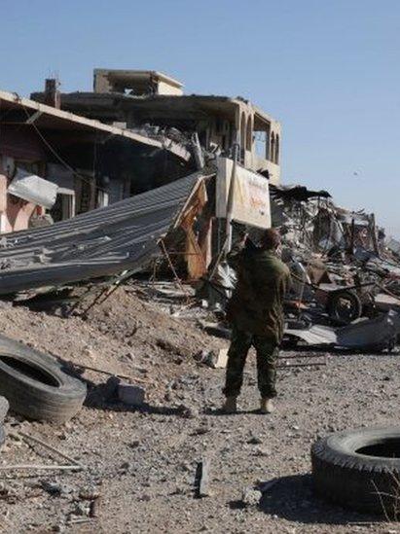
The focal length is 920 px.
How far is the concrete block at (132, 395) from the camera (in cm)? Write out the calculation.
Endpoints: (116, 393), (145, 393)
Real span ~ 27.6 cm
Span in the image = 145 - 116 = 29 px
Depth = focal length * real span / span in the image = 920 * 27.6 / 29 = 875.6 cm
